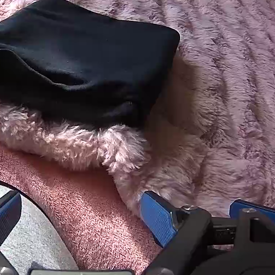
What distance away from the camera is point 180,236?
0.09 m

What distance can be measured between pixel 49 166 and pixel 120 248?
0.10 m

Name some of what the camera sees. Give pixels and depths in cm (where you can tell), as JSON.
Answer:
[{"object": "black pants", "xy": [68, 59], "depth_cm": 28.4}, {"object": "grey-clad knee", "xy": [25, 237]}, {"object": "fluffy pink blanket", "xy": [242, 62], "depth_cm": 42.6}]

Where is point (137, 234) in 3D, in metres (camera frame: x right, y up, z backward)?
(0.002, -0.089, -0.242)

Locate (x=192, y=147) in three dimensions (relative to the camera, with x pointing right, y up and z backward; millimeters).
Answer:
(57, -11, -276)

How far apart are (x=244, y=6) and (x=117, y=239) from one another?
0.64 metres

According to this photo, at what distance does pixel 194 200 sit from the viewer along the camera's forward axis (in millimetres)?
245

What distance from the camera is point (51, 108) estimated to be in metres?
0.25

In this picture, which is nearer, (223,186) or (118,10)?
(223,186)

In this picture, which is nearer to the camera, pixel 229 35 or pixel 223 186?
pixel 223 186

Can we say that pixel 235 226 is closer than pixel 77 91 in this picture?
Yes

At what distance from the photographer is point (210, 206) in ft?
0.82

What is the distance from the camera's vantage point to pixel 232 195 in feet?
0.87

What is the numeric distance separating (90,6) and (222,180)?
1.116 feet

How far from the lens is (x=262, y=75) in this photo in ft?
1.40

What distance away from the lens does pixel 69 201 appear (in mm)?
236

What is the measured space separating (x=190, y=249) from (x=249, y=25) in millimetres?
595

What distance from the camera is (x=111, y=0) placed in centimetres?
44.5
